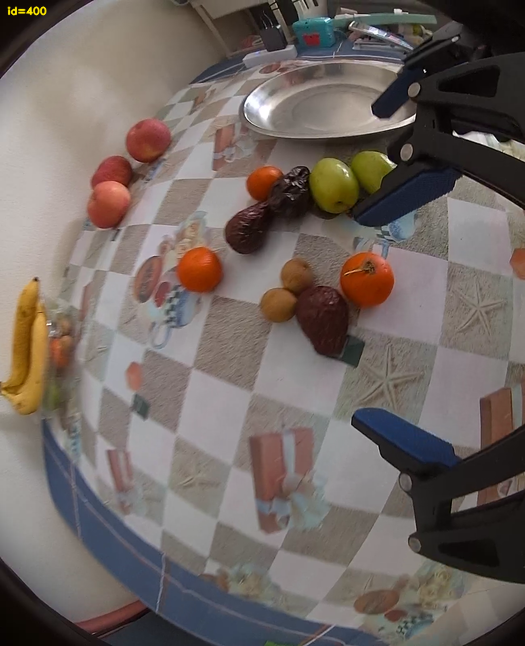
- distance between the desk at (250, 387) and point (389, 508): 143 millimetres
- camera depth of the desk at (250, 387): 180 millimetres
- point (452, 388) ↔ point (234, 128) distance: 369 millimetres
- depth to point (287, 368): 175 millimetres
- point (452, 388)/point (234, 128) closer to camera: point (452, 388)
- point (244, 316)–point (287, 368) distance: 53 millimetres
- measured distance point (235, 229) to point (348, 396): 147 millimetres
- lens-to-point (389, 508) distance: 129 millimetres
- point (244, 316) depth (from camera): 194 millimetres
